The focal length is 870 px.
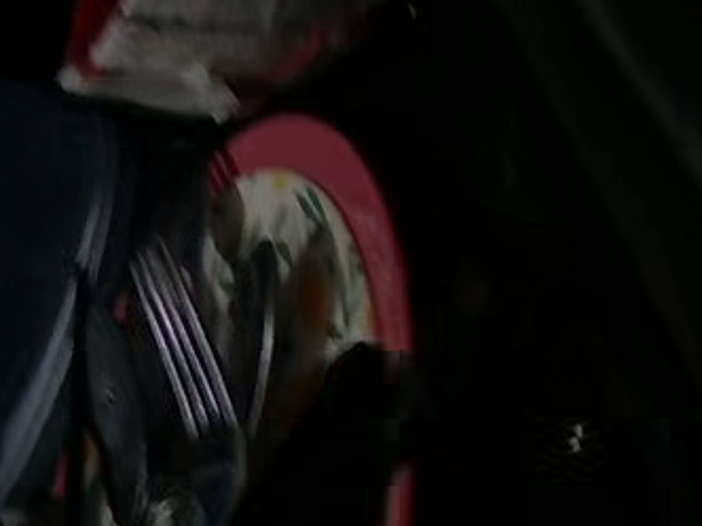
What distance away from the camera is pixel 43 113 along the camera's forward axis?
44.4 centimetres

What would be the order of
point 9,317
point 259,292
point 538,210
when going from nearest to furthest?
1. point 538,210
2. point 259,292
3. point 9,317

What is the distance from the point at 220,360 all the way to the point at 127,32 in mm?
82

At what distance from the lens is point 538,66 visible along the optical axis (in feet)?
0.66

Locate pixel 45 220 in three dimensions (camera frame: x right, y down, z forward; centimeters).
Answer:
(-14.7, -2.1, 42.5)

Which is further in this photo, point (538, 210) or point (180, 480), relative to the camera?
point (180, 480)

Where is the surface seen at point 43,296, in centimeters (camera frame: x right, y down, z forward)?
(-14.8, 1.6, 42.6)

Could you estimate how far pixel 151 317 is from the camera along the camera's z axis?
0.869ft

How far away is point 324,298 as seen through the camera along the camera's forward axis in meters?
0.19

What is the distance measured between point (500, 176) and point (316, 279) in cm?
4.7

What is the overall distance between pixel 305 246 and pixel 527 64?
0.07 m

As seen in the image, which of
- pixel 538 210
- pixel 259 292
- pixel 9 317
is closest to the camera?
pixel 538 210

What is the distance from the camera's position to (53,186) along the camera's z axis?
1.413ft

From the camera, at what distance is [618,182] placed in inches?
6.86

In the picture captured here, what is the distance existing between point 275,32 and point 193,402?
0.318 ft

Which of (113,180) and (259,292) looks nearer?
(259,292)

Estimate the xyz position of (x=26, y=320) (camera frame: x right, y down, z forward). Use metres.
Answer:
(-0.156, 0.027, 0.425)

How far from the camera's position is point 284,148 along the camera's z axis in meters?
0.22

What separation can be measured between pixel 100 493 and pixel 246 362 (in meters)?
0.08

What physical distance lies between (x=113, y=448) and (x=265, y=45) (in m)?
0.12

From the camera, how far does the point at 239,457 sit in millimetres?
197

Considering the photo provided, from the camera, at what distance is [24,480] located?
434mm

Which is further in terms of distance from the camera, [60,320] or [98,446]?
[60,320]
